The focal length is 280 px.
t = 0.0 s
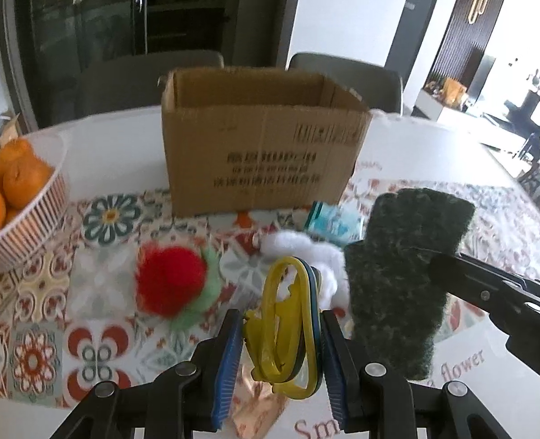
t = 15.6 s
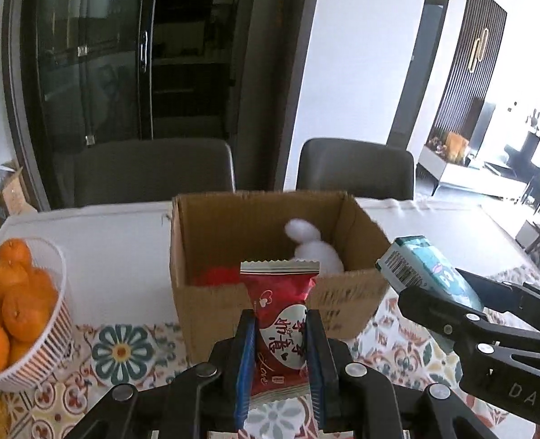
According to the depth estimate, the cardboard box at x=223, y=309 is 24 cm from the camera.
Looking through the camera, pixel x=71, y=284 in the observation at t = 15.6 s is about 37 cm away.
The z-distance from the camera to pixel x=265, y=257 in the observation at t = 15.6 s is 41 cm.
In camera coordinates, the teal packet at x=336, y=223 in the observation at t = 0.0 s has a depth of 34 cm.
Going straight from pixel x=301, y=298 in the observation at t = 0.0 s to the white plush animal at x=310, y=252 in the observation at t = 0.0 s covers 18 cm.
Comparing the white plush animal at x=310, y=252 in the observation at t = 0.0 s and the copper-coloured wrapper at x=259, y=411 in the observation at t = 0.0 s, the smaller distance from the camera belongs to the copper-coloured wrapper.
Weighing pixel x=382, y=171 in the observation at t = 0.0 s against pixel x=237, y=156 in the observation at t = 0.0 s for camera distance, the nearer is pixel x=237, y=156 in the observation at t = 0.0 s.
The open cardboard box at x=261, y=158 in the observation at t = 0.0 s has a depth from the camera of 31 cm.
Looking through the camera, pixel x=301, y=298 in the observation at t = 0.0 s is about 11 cm away.
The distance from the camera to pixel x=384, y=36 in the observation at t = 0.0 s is 124 cm.
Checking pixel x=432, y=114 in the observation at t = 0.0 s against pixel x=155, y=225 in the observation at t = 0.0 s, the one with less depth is pixel x=155, y=225 in the observation at t = 0.0 s.
